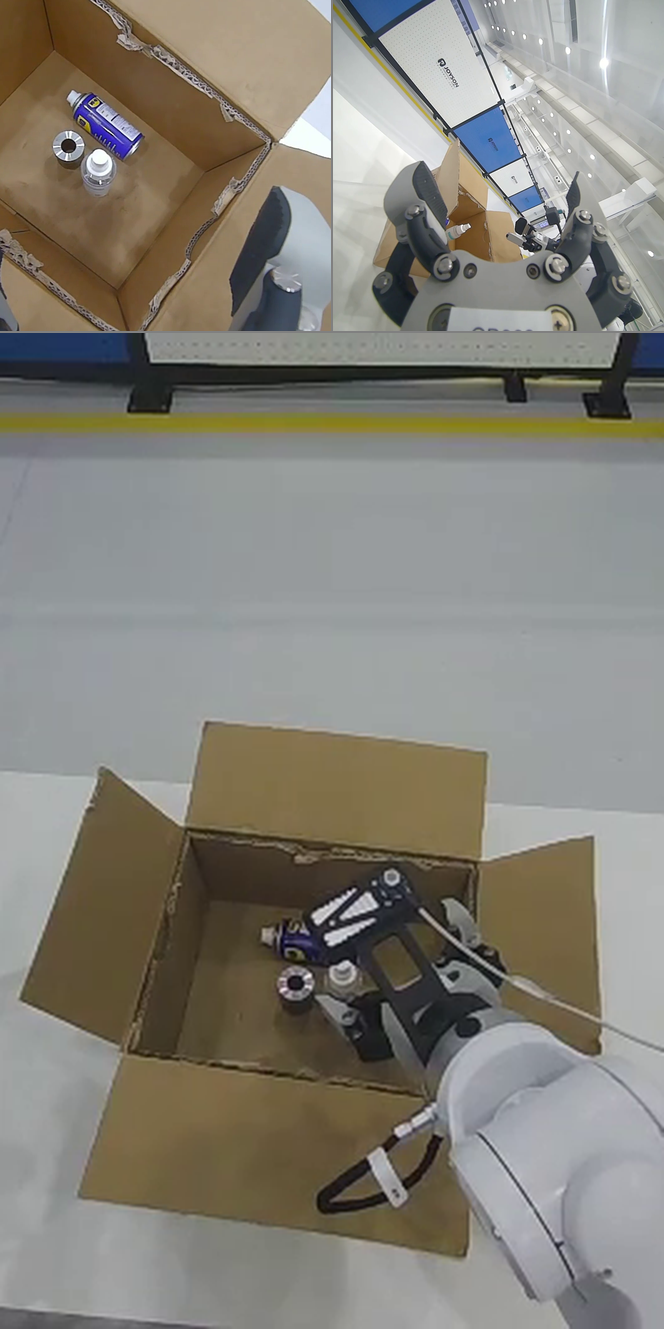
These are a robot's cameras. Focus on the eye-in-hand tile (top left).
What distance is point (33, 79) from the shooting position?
1.280ft

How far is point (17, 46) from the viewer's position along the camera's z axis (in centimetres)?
32.8

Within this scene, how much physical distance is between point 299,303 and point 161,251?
0.266 meters

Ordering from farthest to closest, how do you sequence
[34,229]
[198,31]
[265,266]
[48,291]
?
[34,229], [198,31], [48,291], [265,266]

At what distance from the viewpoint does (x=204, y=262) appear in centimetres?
24.1

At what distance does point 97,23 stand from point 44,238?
0.260 m

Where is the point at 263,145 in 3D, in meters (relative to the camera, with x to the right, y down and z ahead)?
(0.095, -0.017, 0.291)

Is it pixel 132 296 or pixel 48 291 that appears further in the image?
pixel 132 296

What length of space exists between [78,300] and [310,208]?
20.6 cm

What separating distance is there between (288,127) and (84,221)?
270 mm

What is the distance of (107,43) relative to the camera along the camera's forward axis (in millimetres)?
311

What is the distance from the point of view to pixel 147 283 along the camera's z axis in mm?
285

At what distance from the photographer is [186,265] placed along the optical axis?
0.801 feet

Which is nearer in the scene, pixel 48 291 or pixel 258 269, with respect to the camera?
pixel 258 269

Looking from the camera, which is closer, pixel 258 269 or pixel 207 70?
pixel 258 269

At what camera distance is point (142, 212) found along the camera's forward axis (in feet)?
1.288

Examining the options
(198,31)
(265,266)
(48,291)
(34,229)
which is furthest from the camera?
(34,229)

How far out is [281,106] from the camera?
0.935 ft

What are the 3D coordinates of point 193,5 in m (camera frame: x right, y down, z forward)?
(0.026, -0.151, 0.275)

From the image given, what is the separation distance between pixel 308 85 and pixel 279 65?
0.035 metres

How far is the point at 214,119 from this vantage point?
0.309 meters

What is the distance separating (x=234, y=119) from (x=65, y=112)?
23.6 cm

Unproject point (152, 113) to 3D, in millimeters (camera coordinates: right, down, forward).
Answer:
(-20, -66, 386)
